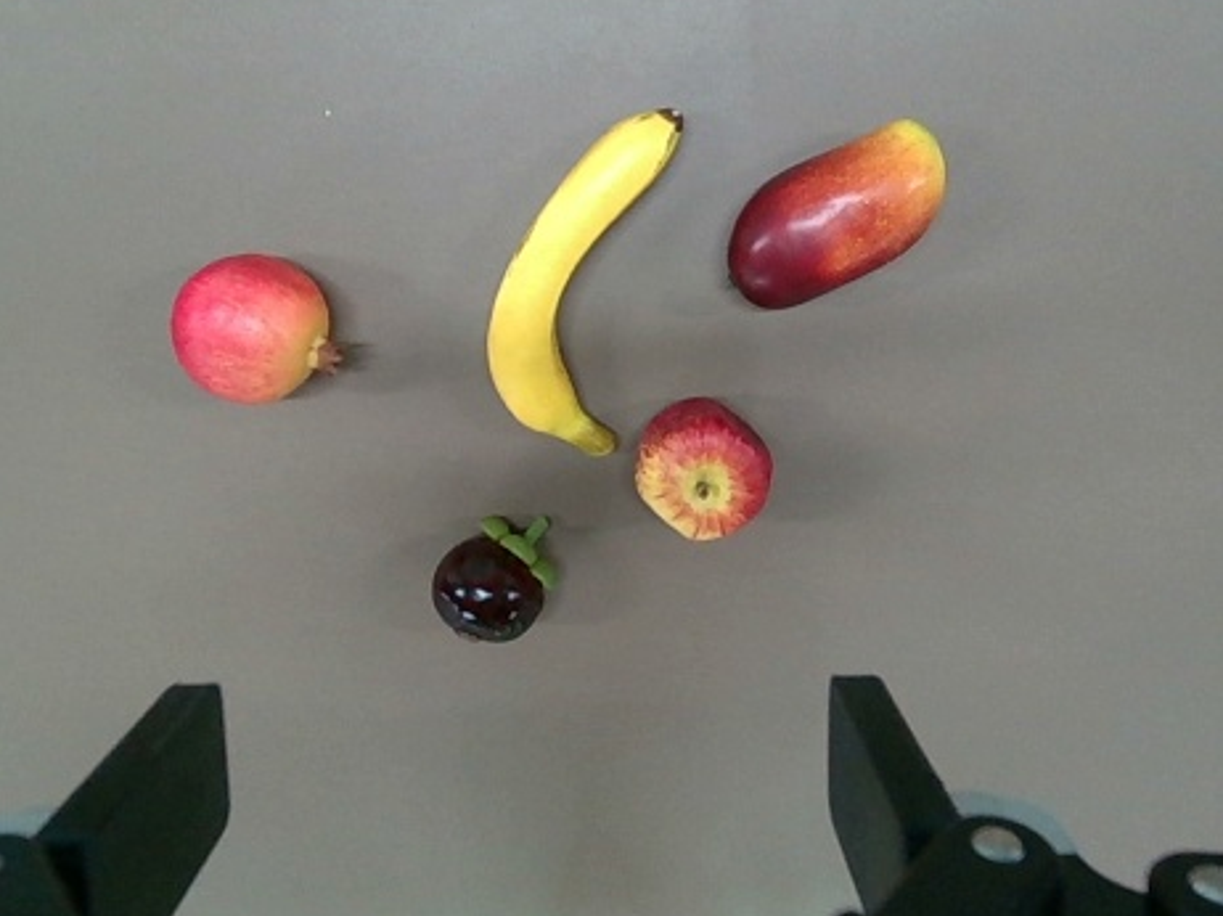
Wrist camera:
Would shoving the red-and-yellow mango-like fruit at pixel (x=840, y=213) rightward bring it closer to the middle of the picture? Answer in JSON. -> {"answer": "no"}
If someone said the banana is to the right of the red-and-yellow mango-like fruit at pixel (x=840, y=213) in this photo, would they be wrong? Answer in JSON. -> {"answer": "yes"}
